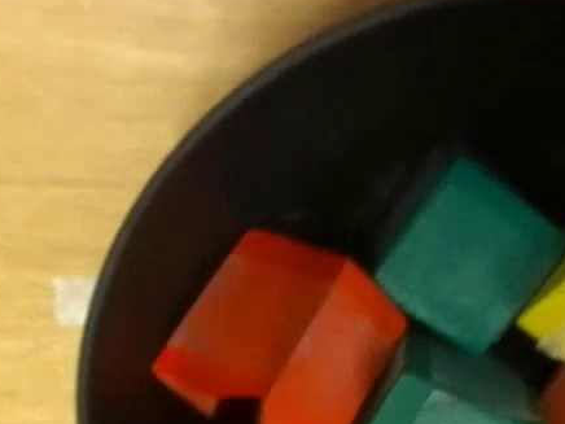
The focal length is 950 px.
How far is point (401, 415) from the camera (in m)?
0.199
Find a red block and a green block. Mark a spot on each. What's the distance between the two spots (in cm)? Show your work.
Red block: pixel (293, 326), depth ≈ 19.6 cm
Green block: pixel (472, 252), depth ≈ 20.3 cm
Offset across the image ≈ 4.1 cm
Depth offset = 20.3 − 19.6 = 0.7 cm
Straight-line distance = √(offset across the image² + depth offset²) = √(4.1² + 0.7²) = 4.2 cm
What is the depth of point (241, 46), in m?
0.216
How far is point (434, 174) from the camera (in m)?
0.207
